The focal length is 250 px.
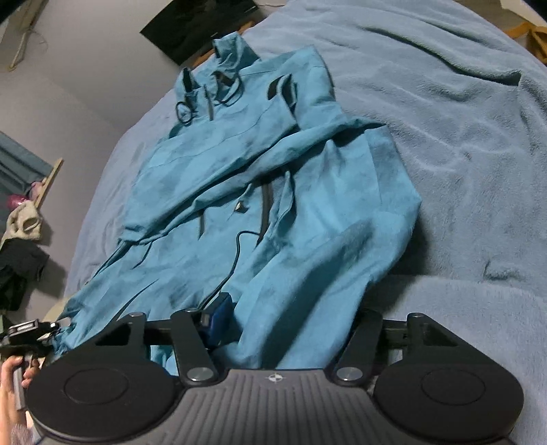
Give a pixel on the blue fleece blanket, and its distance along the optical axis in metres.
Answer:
(461, 119), 0.244 metres

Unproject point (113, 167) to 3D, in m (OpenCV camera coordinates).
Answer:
(-0.806, -0.346, 1.038)

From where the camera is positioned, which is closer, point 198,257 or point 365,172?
point 365,172

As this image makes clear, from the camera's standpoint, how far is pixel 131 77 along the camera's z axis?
172.2cm

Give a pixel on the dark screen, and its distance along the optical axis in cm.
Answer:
(202, 24), 130.4 cm

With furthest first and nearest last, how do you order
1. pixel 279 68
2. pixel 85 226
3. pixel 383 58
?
pixel 85 226 > pixel 279 68 > pixel 383 58

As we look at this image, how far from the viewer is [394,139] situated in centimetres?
29.3

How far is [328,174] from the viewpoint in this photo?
0.29 meters

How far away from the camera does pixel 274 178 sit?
364 mm

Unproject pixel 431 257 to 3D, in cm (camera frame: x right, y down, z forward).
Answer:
(15.7, 2.0, 22.4)

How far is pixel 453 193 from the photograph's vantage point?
0.749ft

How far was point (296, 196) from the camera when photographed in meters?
0.32

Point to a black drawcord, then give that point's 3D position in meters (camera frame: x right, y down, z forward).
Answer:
[238, 250], at (-0.053, 0.018, 0.348)

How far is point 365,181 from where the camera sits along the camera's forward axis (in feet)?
0.85

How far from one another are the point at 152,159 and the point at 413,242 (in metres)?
0.64

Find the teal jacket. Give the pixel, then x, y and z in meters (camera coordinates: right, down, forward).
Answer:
[273, 191], at (-0.005, -0.065, 0.356)

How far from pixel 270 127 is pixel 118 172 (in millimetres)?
860

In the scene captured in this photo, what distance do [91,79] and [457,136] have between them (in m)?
2.81

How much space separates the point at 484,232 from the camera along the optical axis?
0.645ft

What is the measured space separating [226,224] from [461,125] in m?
0.37

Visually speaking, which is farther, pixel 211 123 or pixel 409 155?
pixel 211 123
